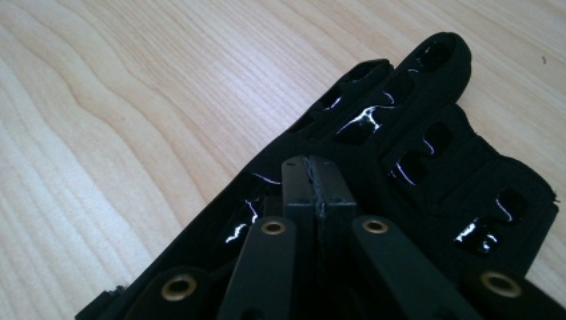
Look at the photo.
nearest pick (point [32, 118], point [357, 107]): point [357, 107]
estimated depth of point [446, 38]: 12.4 centimeters
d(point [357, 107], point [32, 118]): 14.6 centimeters
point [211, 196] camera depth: 11.3 centimeters
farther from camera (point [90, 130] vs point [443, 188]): point [90, 130]
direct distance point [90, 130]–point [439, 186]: 14.5 centimeters
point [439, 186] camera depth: 9.4 centimeters
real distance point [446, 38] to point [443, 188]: 7.2 centimeters
